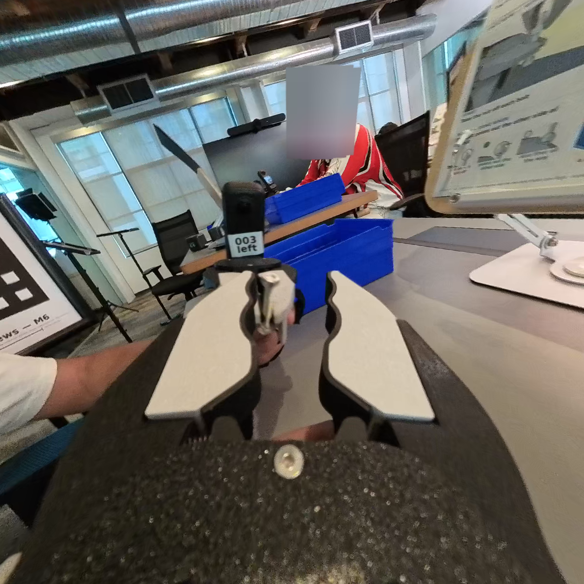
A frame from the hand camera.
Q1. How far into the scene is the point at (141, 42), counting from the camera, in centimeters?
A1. 248.1 cm

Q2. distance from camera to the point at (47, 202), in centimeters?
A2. 292.6 cm

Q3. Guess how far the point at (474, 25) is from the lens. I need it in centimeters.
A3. 427.5 cm

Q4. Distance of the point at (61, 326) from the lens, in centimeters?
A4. 53.7 cm

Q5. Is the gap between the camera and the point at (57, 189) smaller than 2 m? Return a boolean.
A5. false

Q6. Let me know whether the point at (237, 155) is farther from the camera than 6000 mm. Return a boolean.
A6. false

